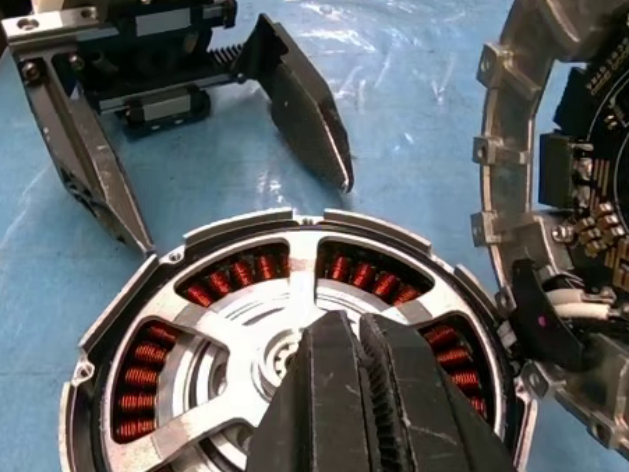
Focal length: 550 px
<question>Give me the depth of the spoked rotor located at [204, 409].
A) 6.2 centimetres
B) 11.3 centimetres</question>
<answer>B</answer>
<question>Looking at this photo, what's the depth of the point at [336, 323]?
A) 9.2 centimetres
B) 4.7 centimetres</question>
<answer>A</answer>
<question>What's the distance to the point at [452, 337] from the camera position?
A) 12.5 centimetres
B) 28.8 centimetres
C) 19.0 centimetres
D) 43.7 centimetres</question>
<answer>A</answer>
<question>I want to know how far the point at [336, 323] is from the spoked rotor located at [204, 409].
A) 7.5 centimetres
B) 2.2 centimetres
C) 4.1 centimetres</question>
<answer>C</answer>
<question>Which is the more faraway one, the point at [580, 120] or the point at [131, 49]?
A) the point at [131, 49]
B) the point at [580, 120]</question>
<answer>A</answer>
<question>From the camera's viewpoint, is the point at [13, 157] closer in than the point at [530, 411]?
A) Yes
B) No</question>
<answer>B</answer>
